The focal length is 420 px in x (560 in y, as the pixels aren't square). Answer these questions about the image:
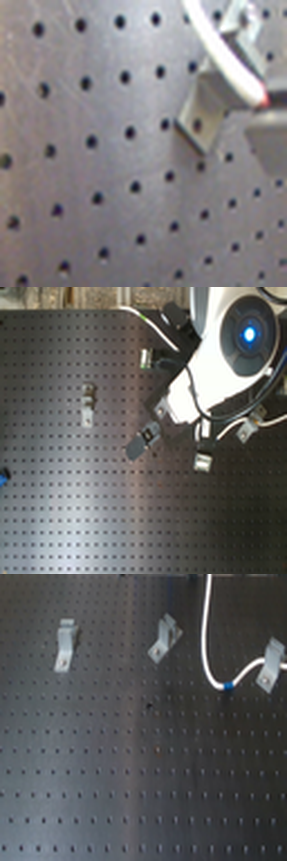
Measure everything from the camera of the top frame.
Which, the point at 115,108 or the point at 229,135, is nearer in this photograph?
the point at 115,108

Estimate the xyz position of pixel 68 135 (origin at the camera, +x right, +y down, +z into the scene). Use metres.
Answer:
(-0.041, -0.003, 0.224)

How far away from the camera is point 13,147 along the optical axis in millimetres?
208

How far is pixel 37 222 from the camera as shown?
0.216 meters

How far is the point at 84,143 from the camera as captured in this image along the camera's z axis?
0.751 feet

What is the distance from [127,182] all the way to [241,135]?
0.305ft

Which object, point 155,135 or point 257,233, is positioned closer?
point 155,135

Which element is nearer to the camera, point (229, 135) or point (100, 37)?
point (100, 37)

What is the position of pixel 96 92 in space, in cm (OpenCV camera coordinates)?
(-2.7, -2.1, 23.1)

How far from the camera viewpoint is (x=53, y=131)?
219mm

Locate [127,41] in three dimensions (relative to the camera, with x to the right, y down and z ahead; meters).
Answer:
(-0.009, -0.045, 0.240)

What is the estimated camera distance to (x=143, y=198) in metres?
0.248

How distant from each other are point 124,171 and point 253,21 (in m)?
0.128

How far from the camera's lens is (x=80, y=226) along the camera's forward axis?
0.229 metres

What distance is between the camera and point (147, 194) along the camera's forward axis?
0.250 metres

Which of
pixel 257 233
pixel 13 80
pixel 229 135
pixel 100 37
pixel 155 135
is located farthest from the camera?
pixel 257 233

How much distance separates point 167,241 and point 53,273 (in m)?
0.075

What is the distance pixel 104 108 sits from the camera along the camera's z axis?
234 millimetres

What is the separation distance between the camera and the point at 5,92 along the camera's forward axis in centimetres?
20.5

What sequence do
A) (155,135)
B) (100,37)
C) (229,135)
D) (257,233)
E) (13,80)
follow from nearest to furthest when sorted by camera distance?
(13,80) < (100,37) < (155,135) < (229,135) < (257,233)

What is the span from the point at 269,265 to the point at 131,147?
0.140 meters
